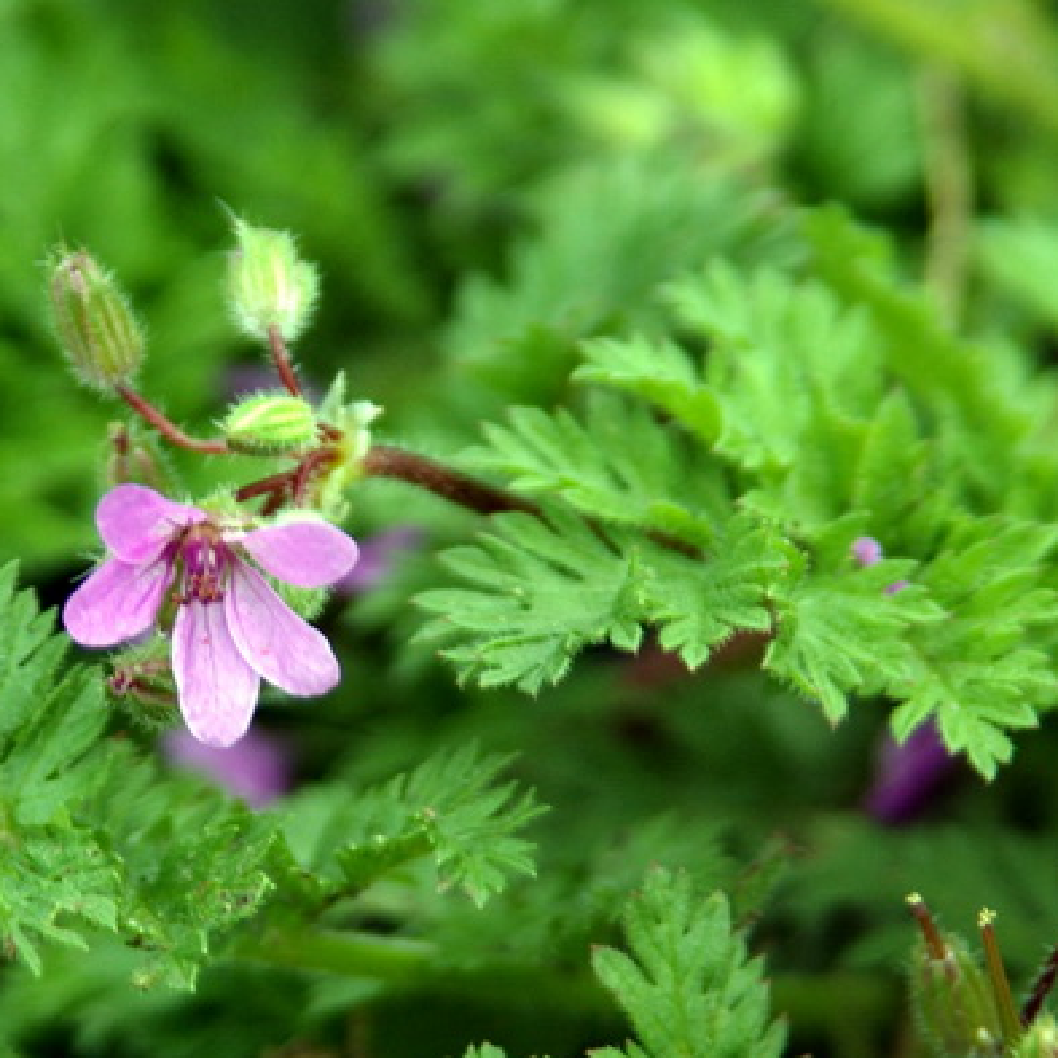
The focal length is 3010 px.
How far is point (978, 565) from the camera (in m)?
0.14
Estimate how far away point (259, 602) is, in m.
0.13
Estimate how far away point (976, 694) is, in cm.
13.4
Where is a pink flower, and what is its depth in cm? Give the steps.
Position in the image: (213, 602)
Opposite edges: (98, 530), (339, 664)
Size in pixels = √((339 - 98)² + (664 - 530)²) = 276 px
Actual size ≈ 1.2 cm
Distance from the camera = focal length × actual size / size in pixels = 3010 × 1.2 / 276 = 13.1 cm
